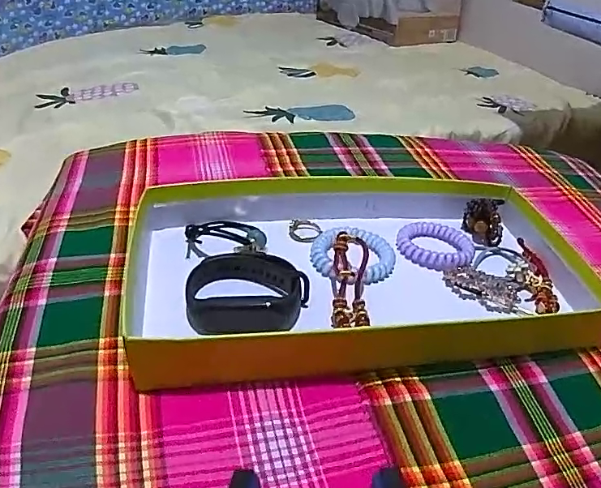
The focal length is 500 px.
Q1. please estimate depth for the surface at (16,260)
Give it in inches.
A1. 17.5 inches

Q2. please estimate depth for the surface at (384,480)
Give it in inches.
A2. 4.1 inches

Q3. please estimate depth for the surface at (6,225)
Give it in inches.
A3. 18.5 inches

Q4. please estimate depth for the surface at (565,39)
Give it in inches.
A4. 49.5 inches

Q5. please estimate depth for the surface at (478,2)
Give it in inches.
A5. 57.1 inches

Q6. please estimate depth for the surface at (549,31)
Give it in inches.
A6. 50.9 inches

